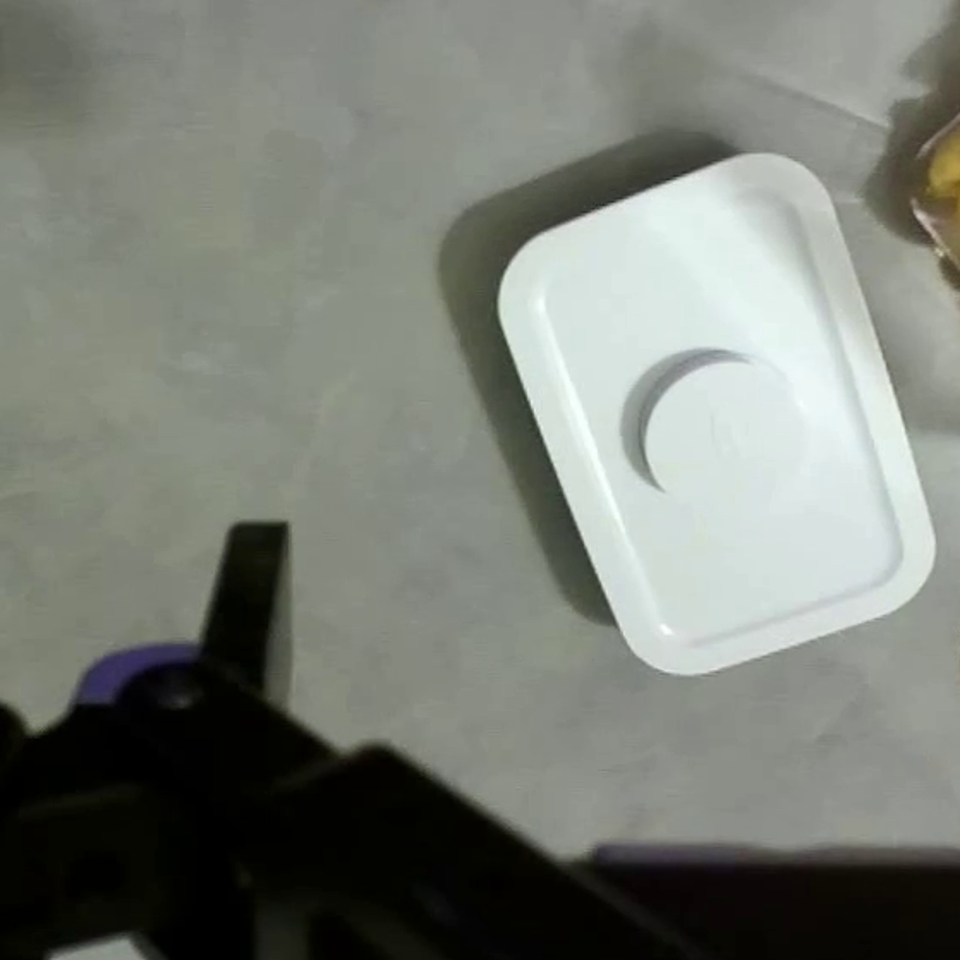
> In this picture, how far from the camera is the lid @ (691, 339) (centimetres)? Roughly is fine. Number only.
39
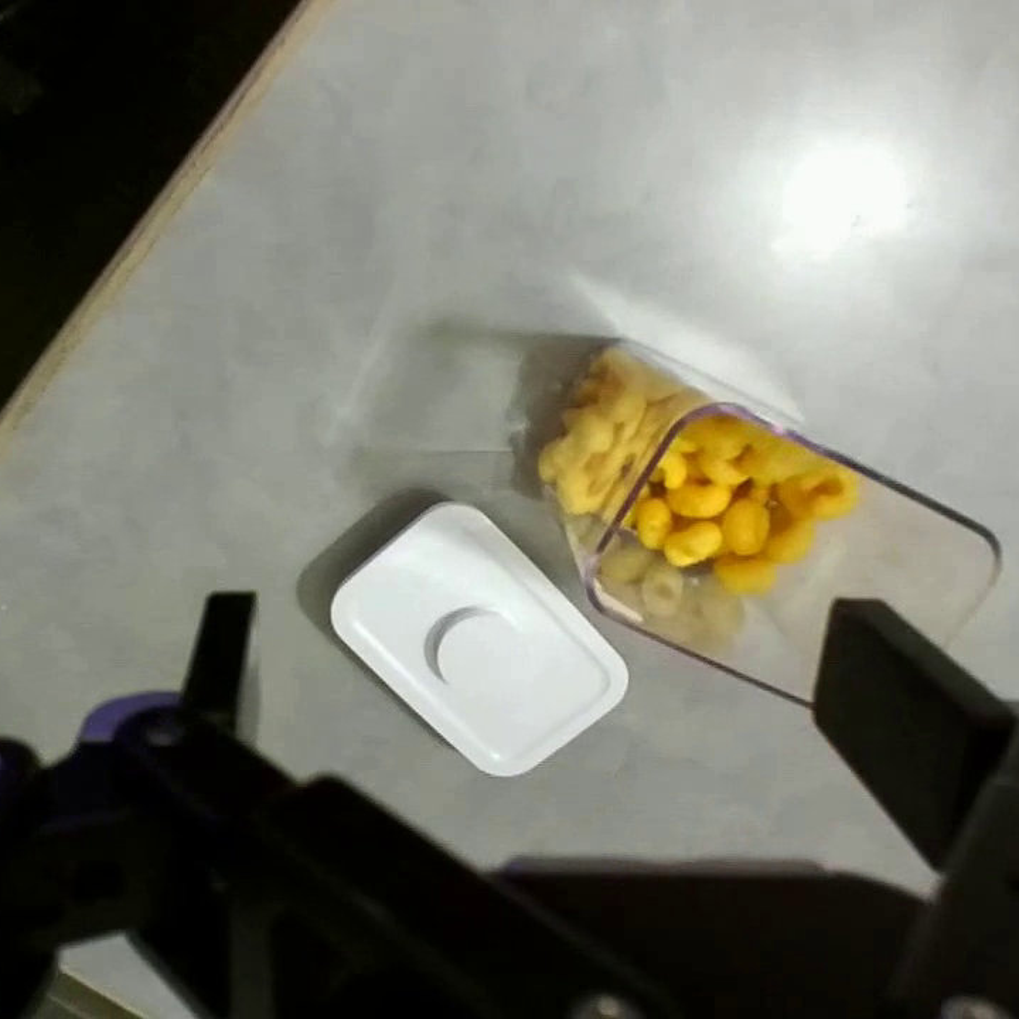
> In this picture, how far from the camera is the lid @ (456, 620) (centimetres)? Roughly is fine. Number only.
56
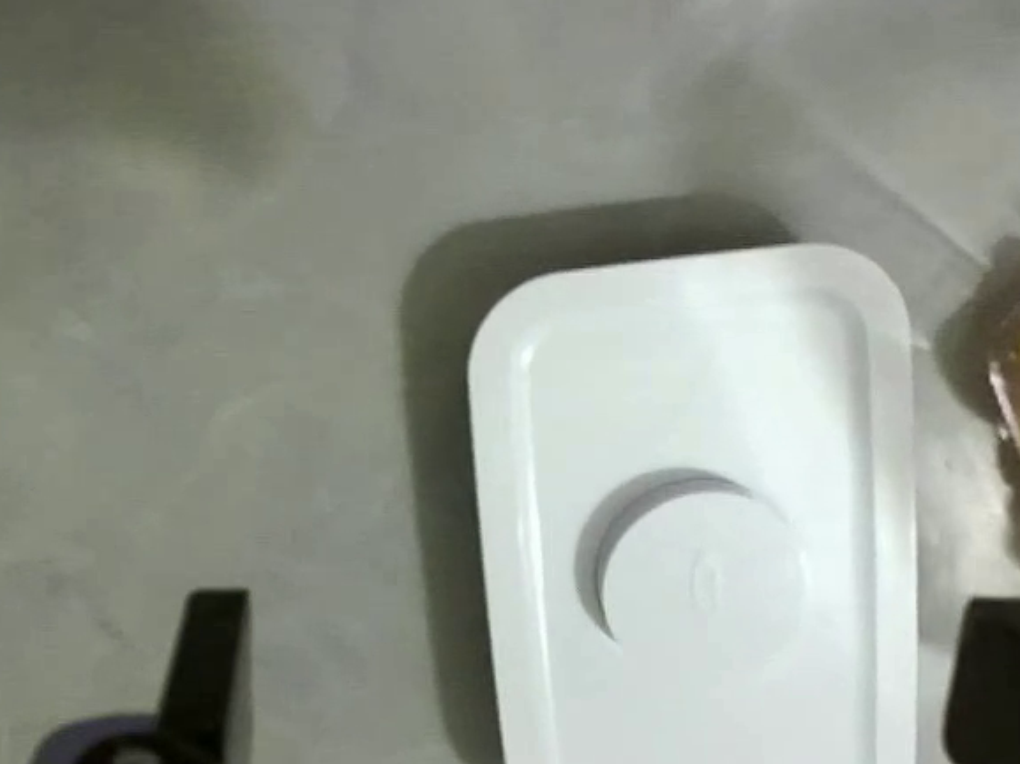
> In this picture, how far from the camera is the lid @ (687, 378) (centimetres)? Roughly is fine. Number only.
31
